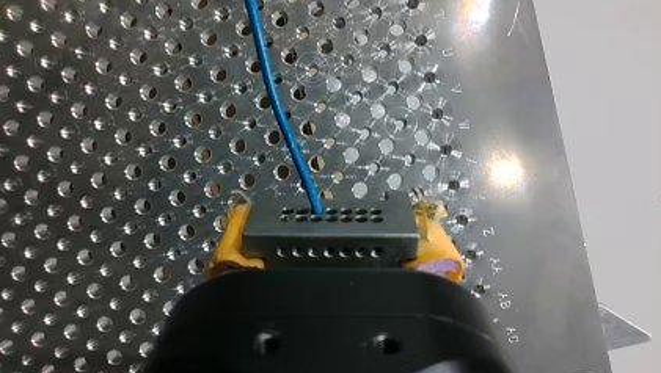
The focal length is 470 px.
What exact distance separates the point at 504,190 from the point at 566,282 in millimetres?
65

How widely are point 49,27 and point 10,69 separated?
33 millimetres

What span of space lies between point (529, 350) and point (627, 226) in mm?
92

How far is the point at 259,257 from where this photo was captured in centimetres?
11.3

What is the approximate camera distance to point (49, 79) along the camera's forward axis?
0.27 metres

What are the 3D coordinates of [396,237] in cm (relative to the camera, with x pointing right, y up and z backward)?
(1.5, -1.2, -11.0)

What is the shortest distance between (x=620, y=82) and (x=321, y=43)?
0.17 metres

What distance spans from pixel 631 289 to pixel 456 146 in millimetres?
136

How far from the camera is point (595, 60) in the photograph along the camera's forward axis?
0.27 m

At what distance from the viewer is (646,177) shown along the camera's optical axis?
0.28 meters

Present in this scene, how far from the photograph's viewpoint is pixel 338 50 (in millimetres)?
268

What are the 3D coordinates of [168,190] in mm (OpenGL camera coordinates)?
(-93, -2, -274)

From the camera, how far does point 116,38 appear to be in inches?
10.63

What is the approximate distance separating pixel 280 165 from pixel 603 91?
0.625 feet

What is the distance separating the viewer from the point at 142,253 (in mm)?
276

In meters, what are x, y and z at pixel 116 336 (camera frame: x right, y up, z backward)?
(-0.128, -0.090, -0.283)

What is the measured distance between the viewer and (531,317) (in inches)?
10.82

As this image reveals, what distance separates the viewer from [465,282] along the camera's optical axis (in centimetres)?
27.4
